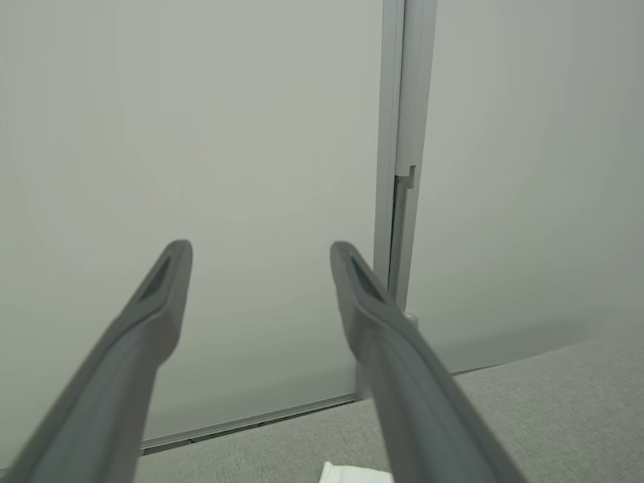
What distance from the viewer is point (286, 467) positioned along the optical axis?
0.289 meters

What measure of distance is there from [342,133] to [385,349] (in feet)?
1.474

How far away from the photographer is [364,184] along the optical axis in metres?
0.533

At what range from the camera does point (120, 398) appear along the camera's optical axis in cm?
6.0

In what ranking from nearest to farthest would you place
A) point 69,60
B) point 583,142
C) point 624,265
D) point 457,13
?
point 69,60 < point 457,13 < point 583,142 < point 624,265

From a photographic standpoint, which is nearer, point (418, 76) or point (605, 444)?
point (605, 444)

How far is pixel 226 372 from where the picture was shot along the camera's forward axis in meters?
0.603

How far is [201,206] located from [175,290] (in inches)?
16.32

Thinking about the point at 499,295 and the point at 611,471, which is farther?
the point at 499,295

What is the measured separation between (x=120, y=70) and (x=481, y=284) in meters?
0.653

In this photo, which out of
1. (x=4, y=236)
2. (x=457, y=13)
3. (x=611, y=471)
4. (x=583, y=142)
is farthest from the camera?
(x=583, y=142)

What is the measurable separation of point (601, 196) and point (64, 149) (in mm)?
835

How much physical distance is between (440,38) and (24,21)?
495 millimetres

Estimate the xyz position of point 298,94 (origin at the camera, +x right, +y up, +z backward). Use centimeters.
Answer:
(-2.9, 18.6, -45.3)

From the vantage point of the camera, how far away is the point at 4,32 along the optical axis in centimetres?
33.1

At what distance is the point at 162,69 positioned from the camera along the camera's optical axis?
394mm

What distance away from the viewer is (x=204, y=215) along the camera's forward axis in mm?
481

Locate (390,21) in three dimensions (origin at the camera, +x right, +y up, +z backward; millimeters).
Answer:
(87, 276, -454)

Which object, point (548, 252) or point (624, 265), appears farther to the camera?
point (624, 265)

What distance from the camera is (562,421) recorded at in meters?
0.328

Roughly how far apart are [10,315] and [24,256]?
0.332ft

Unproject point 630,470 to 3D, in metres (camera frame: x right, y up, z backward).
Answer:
(0.224, -0.166, -0.284)

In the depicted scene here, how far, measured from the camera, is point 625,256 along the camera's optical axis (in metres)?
0.753
